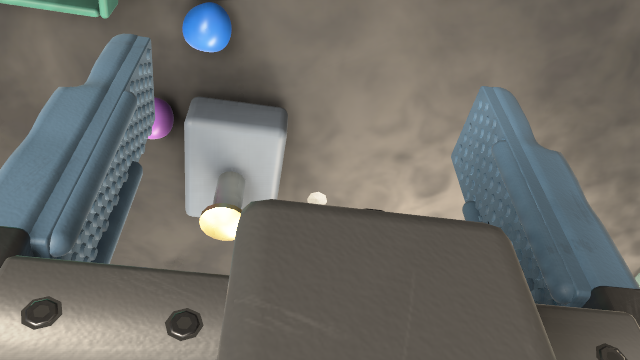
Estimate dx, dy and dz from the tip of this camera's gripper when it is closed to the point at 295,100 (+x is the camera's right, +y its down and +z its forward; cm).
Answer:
(-1.3, -2.2, 14.2)

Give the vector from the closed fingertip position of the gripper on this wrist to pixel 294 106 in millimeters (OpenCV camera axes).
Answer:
(-13, -19, 144)

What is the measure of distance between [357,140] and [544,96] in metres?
0.111

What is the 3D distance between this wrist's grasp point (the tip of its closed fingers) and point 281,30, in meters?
0.127

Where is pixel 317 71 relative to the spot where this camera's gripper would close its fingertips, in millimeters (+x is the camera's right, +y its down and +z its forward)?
(0, -36, 129)

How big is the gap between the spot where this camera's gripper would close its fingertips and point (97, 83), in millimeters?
62

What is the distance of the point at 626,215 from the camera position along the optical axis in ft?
1.194

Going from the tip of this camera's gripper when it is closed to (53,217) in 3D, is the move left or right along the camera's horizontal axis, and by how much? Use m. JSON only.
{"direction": "left", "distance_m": 0.045}

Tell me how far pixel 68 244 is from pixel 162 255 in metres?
0.313

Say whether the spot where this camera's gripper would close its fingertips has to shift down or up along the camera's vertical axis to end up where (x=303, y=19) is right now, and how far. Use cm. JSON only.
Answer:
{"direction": "up", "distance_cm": 5.9}

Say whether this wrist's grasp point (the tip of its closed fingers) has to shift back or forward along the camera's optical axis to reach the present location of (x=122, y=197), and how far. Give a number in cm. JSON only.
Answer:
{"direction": "back", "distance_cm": 3.0}

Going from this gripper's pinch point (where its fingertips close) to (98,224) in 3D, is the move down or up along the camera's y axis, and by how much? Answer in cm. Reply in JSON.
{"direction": "down", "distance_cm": 3.3}

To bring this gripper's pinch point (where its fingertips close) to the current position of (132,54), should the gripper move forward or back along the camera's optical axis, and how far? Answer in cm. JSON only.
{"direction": "back", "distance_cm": 2.3}

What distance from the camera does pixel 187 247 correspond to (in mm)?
383

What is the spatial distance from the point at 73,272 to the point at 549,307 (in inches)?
2.77

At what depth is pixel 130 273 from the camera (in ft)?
0.236

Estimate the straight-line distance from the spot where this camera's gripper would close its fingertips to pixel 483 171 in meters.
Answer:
0.053

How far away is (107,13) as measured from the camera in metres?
0.233

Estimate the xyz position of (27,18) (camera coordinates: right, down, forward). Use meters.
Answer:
(-0.150, -0.083, 0.264)

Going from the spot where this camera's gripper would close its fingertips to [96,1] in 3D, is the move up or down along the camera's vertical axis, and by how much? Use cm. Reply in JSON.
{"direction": "up", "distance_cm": 5.9}
